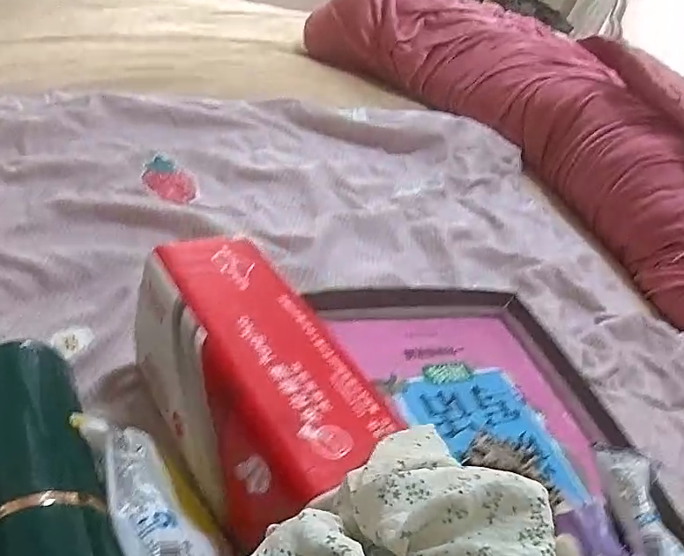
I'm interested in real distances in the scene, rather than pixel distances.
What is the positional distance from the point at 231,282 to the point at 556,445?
27.7cm

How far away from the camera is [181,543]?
7.51 inches

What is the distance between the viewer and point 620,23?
2.637 metres

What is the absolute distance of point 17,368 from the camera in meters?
0.225

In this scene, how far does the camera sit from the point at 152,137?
575 mm

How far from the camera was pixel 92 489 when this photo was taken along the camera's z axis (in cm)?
19.5

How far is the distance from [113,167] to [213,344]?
13.15 inches

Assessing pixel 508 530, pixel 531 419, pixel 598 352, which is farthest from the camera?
pixel 598 352

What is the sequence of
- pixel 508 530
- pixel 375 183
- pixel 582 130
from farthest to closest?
pixel 582 130
pixel 375 183
pixel 508 530

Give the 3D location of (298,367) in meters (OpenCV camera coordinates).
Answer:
(-0.020, 0.041, 0.247)

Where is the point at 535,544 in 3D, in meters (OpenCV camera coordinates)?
(0.049, 0.065, 0.117)

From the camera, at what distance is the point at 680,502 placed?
37.8 cm

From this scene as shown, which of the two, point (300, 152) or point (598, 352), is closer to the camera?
point (598, 352)

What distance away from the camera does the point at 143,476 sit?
21.0cm

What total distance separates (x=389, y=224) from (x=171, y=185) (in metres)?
0.223

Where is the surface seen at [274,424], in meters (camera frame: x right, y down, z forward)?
(-0.028, 0.059, 0.214)

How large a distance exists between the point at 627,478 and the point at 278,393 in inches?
8.95

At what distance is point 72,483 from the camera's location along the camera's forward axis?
0.625 ft

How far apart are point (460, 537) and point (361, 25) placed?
113.8 centimetres

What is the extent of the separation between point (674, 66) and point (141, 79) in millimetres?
2691

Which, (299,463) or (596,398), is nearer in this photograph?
(299,463)

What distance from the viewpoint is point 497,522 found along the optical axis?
4.76 inches

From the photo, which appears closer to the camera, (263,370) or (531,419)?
(263,370)
